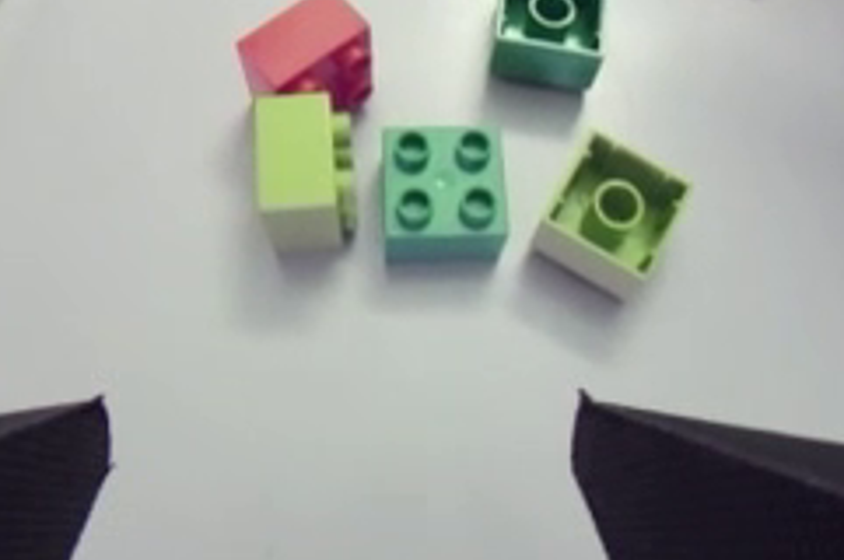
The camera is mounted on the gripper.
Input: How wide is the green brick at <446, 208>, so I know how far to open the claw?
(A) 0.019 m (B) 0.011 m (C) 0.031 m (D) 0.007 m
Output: (C)
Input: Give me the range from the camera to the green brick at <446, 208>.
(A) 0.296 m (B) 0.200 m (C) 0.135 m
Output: (B)
